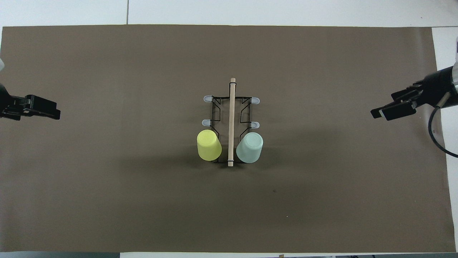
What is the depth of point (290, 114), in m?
0.868
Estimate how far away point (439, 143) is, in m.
0.852
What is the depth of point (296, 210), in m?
0.823
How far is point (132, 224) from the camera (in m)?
0.817
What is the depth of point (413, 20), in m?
0.911
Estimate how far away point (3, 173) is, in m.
0.840
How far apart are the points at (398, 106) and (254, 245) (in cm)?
59.4
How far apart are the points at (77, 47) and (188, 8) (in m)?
0.430
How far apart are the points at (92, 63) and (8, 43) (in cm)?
32.3
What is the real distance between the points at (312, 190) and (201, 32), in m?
0.684
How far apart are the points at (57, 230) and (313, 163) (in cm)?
88.5
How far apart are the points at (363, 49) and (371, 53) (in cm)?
3.1
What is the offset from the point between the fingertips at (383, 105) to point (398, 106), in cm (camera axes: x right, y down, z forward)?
-3.2, 1.2, -10.0
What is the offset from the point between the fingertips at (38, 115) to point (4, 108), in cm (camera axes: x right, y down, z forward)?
3.0, -0.8, -11.7
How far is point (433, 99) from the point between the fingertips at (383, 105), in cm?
12.9
